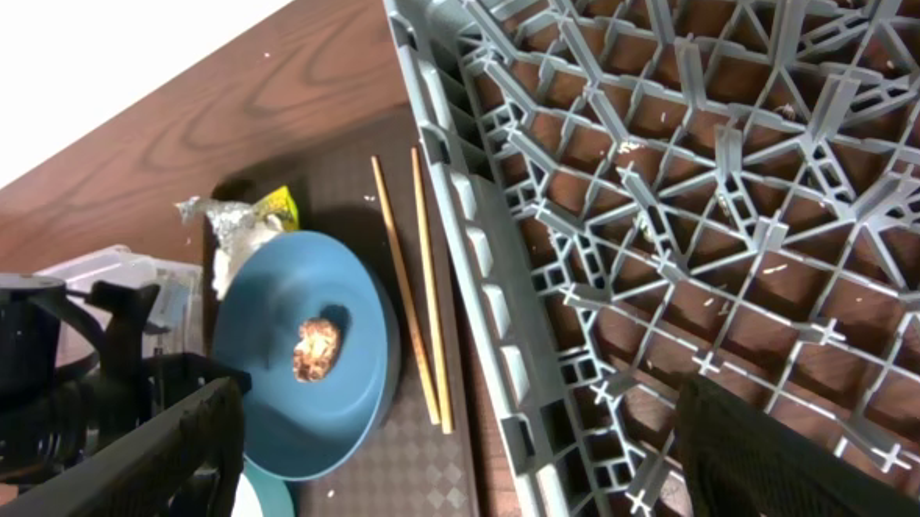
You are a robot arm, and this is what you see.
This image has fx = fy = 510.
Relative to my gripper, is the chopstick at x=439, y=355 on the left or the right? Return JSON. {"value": "left"}
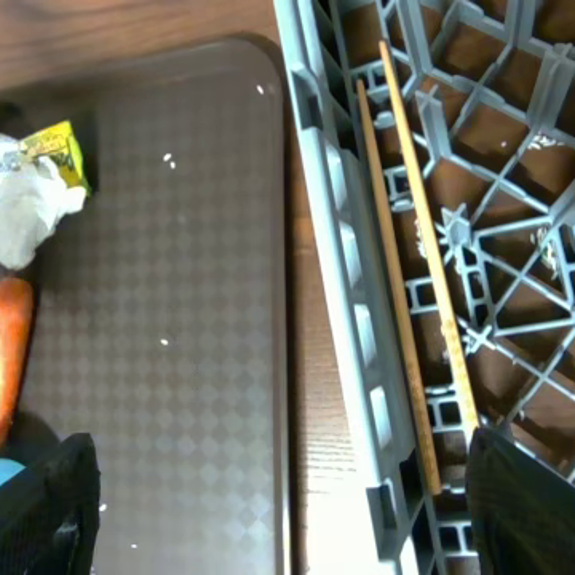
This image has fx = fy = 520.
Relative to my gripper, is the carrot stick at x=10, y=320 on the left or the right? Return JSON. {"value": "left"}
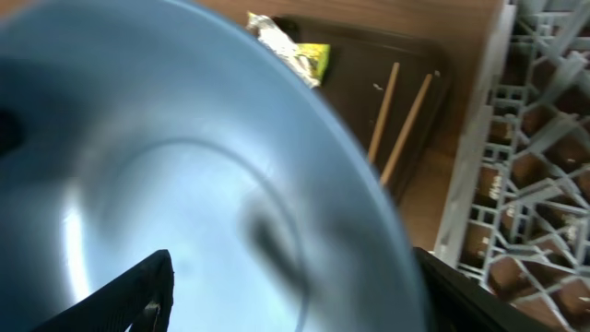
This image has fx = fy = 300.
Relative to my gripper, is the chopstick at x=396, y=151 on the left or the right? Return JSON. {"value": "right"}
